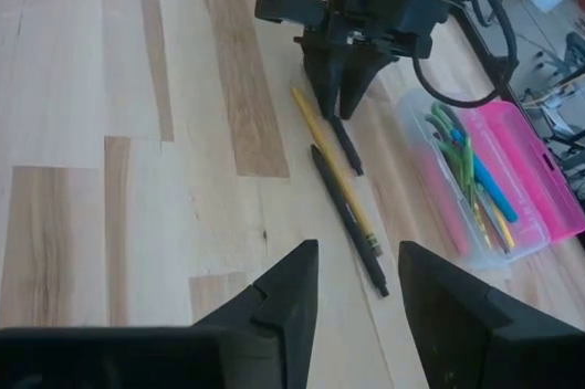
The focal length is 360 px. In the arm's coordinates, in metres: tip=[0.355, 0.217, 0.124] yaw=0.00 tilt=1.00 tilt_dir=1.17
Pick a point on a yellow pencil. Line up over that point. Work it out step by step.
Yellow pencil: at (304, 105)
Going straight down, the gripper lands at: (217, 327)
Gap right in the image: about 0.055 m
Gap up in the image: about 0.212 m
Image right, in the arm's axes = (cos(yaw), sin(yaw)) = (cos(0.00), sin(0.00)) = (1.000, 0.000)
Image up, in the arm's axes = (-sin(yaw), cos(yaw)) = (0.000, 1.000)
Move = gap right * image right + gap up * image up = 0.055 * (1.000, 0.000) + 0.212 * (0.000, 1.000) = (0.055, 0.212) m
Target = tip + move = (0.355, 0.217) + (0.055, 0.212) = (0.410, 0.429) m
Distance to move = sqrt(0.055^2 + 0.212^2) = 0.219 m
Lined up before the move (within 0.02 m)? 0.219 >= 0.02, so no
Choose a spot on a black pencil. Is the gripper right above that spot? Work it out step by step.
Black pencil: at (353, 228)
Going straight down, the gripper lands at: (217, 327)
Gap right in the image: about 0.104 m
Gap up in the image: about 0.091 m
Image right, in the arm's axes = (cos(yaw), sin(yaw)) = (cos(0.00), sin(0.00)) = (1.000, 0.000)
Image up, in the arm's axes = (-sin(yaw), cos(yaw)) = (0.000, 1.000)
Move = gap right * image right + gap up * image up = 0.104 * (1.000, 0.000) + 0.091 * (0.000, 1.000) = (0.104, 0.091) m
Target = tip + move = (0.355, 0.217) + (0.104, 0.091) = (0.459, 0.308) m
Distance to move = sqrt(0.104^2 + 0.091^2) = 0.138 m
Lined up (within 0.02 m)? 0.138 >= 0.02, so no
